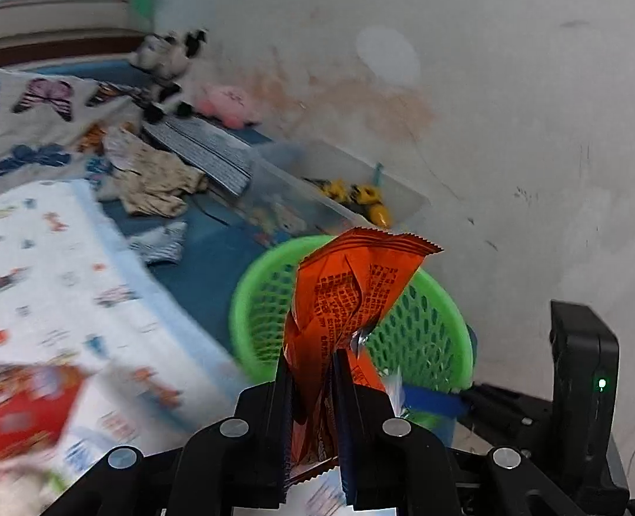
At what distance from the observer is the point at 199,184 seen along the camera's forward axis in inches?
42.68

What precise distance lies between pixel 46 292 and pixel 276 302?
288 millimetres

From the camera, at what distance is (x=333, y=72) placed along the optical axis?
0.996m

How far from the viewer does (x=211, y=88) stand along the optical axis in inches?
44.32

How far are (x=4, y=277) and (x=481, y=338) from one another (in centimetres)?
113.4

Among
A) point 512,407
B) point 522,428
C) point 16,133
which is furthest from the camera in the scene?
point 16,133

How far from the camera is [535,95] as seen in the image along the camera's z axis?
70.9 cm

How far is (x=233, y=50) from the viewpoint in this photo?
1.158 m

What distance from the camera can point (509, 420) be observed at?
7.63 inches

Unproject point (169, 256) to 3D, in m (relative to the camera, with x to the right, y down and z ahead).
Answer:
(-0.355, -0.006, 0.818)

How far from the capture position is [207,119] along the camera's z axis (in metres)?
1.149

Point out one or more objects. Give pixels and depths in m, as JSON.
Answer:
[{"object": "bed", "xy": [16, 268], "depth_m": 0.311}]

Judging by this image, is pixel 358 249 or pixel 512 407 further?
pixel 512 407

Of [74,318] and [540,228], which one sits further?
[540,228]

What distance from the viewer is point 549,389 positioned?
913 mm

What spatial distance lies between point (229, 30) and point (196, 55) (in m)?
0.173

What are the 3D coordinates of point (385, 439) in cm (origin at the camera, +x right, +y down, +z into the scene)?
(1.5, 4.0, 7.2)

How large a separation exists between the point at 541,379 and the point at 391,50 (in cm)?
106.6
